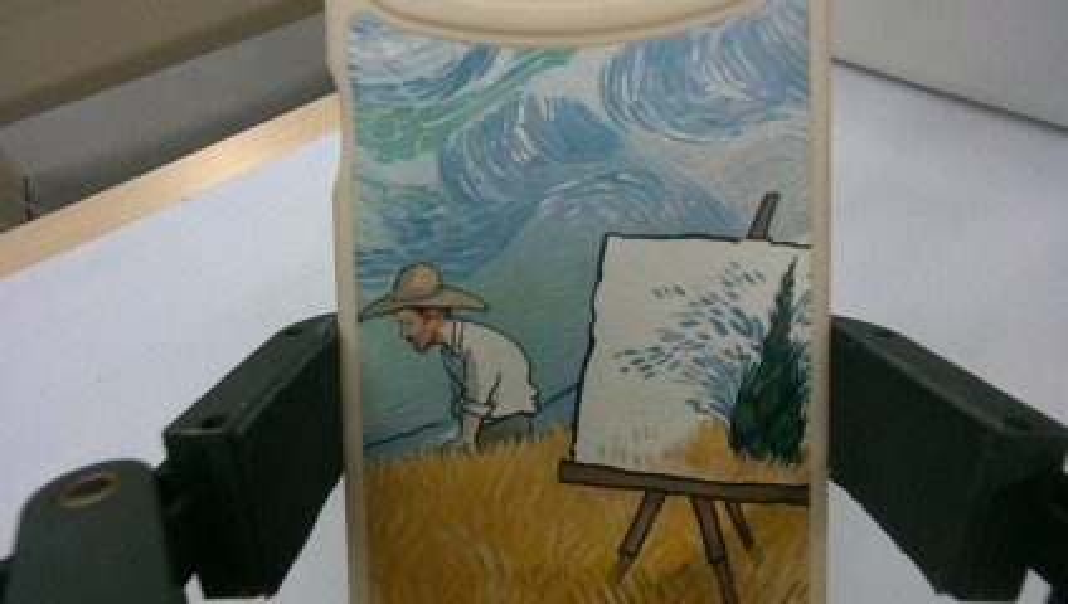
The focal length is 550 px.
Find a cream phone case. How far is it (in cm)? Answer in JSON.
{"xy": [583, 270], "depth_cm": 7.8}
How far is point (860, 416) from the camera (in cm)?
7.8
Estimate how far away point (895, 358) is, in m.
0.07
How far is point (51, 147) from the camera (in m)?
1.75
